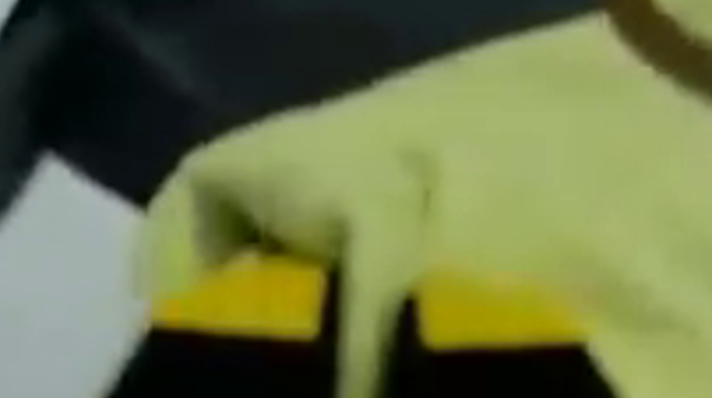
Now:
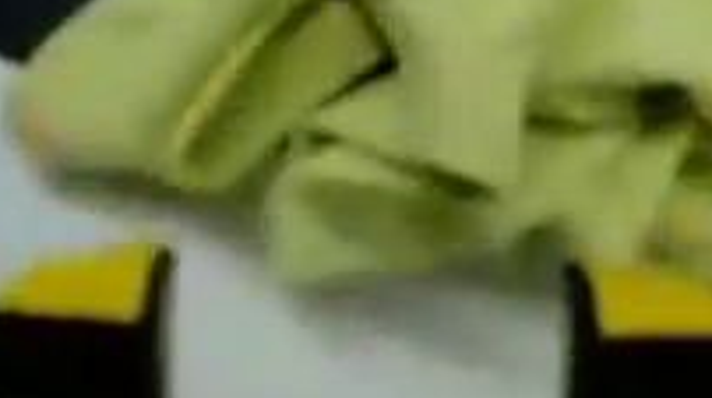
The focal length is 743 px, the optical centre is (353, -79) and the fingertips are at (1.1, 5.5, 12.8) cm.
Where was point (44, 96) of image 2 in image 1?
[159, 255]
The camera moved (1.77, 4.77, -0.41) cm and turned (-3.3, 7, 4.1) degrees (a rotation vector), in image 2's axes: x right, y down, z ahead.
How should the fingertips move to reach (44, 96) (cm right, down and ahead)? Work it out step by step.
In image 1: (159, 255)
Lens distortion: too large to triangulate
Depth by eye ≈ 23.4 cm
Right of the camera ≈ -10.6 cm
Down from the camera ≈ 6.0 cm
Offset = (right, down, depth) − fingertips = (-10.6, 6.0, 23.4) − (1.1, 5.5, 12.8) = (-11.7, 0.5, 10.6) cm
If I closed now, would that point be between the fingertips? no
